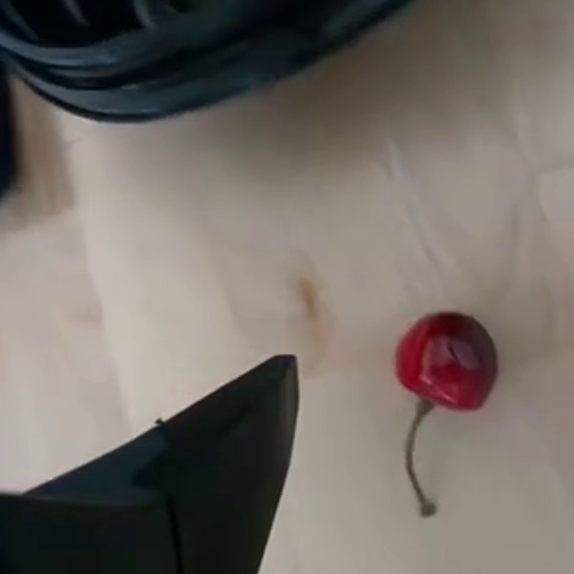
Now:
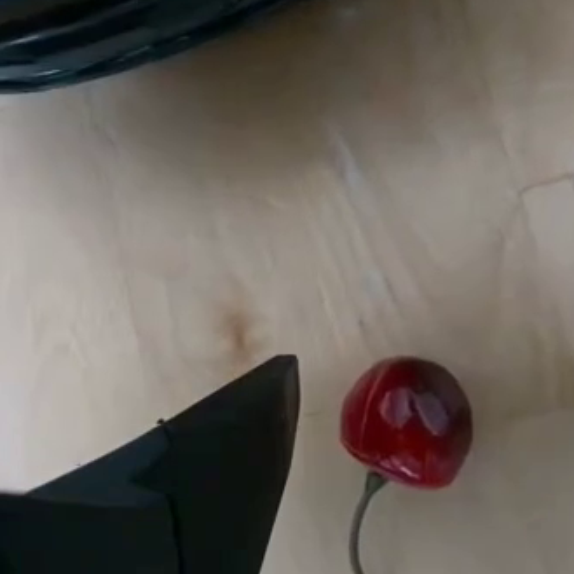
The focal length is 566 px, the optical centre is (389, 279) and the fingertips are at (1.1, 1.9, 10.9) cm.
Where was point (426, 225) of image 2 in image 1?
[457, 205]
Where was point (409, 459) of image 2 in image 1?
[449, 389]
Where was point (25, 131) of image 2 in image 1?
[131, 145]
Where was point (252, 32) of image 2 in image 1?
[317, 65]
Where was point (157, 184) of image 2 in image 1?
[238, 181]
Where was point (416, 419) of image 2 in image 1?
[453, 359]
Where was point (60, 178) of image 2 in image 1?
[160, 181]
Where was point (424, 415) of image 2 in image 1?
[460, 356]
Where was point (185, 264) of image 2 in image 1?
[263, 244]
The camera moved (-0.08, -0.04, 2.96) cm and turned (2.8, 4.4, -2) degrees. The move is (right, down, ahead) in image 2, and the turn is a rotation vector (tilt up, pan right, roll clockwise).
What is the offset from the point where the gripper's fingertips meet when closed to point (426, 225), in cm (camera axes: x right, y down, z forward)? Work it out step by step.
Same point in image 1: (457, 205)
Lens distortion: small
Without the rotation = (457, 205) rotated by (-2.8, -4.4, 2) degrees = (415, 235)
Disparity in x = 415 - 426 = -11 px
Pixels from centre = 415 - 389 = 26 px
Depth = (focal length * move right - pixels from centre * move ahead) / disparity = (566 * (-0.08) - 26 * 2.96) / (-11) = (-45.28 - 76.96) / (-11) = -122.24 / (-11) = 11.1 cm
Right of the camera = (x - centre x) * depth / focal length = (426 - 389) * 11.1 / 566 = 0.7 cm
Down from the camera = (y - centre y) * depth / focal length = (225 - 279) * 11.1 / 566 = -1.1 cm
Offset = (right, down, depth) - fingertips = (0.7, -1.1, 11.1) - (1.1, 1.9, 10.9) = (-0.4, -3.0, 0.2) cm
Between the fingers? no
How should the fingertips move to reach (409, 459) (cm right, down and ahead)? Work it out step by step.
Same point in image 1: (449, 389)
Lens distortion: small
Without the rotation = (449, 389) rotated by (-2.8, -4.4, 2) degrees = (401, 419)
Disparity in y = 419 - 459 = -40 px
Pixels from centre = 419 - 279 = 140 px
Depth = (focal length * move down - pixels from centre * move ahead) / disparity = (566 * (-0.04) - 140 * 2.96) / (-40) = (-22.64 - 414.4) / (-40) = -437.04 / (-40) = 10.9 cm
Right of the camera = (x - centre x) * depth / focal length = (409 - 389) * 10.9 / 566 = 0.4 cm
Down from the camera = (y - centre y) * depth / focal length = (459 - 279) * 10.9 / 566 = 3.5 cm
Offset = (right, down, depth) - fingertips = (0.4, 3.5, 10.9) - (1.1, 1.9, 10.9) = (-0.7, 1.6, 0.0) cm
Between the fingers? maybe
